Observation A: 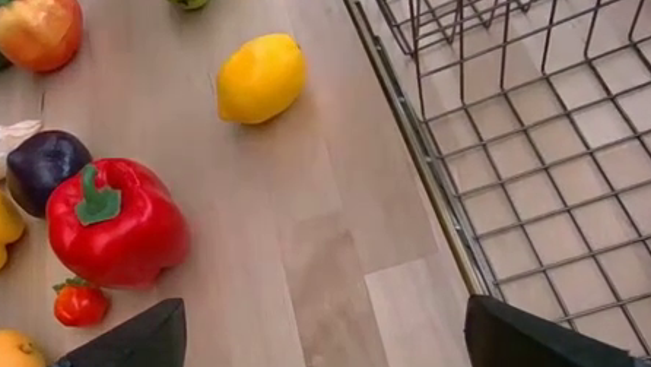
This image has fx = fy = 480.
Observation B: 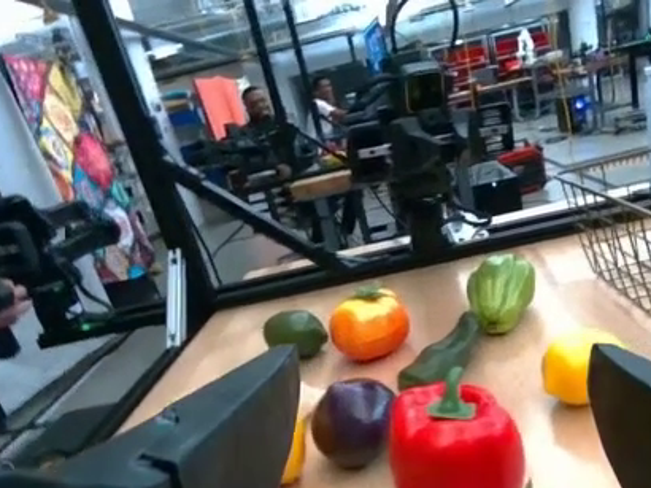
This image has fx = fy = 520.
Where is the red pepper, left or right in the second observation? right
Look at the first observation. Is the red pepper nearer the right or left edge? left
